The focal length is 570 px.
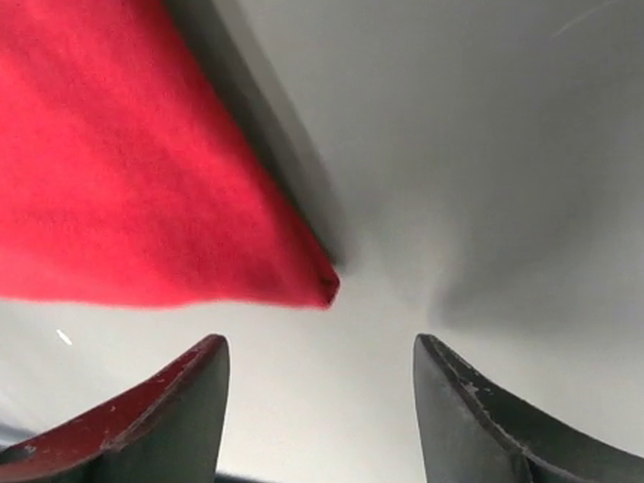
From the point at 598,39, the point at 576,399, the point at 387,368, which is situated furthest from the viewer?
the point at 387,368

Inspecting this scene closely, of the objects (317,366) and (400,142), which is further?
(317,366)

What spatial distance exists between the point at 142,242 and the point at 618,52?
0.127m

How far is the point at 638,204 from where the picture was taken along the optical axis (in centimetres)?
10.4

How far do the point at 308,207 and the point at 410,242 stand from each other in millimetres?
27

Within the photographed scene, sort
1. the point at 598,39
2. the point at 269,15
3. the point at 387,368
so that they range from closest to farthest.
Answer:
the point at 598,39
the point at 269,15
the point at 387,368

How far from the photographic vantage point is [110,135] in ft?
0.456

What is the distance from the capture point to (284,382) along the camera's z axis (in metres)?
0.216

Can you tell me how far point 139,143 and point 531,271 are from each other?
0.096m

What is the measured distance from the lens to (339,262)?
0.153 meters

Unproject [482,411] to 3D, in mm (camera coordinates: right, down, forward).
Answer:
(26, 28, 91)

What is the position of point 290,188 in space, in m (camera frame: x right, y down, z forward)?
(-0.008, -0.013, 0.142)

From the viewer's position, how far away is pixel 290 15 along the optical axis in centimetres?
11.0

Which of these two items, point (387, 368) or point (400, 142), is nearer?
point (400, 142)

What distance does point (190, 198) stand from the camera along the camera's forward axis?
0.145m

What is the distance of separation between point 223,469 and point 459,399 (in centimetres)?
26.5

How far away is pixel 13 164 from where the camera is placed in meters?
0.163

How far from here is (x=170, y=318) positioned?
22.0 cm

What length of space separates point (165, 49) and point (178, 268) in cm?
6.7

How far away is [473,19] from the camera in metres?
0.095

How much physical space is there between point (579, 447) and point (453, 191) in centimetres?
6.0

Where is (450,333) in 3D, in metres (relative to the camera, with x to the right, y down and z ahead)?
(0.035, 0.025, 0.153)

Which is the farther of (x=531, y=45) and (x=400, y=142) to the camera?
(x=400, y=142)
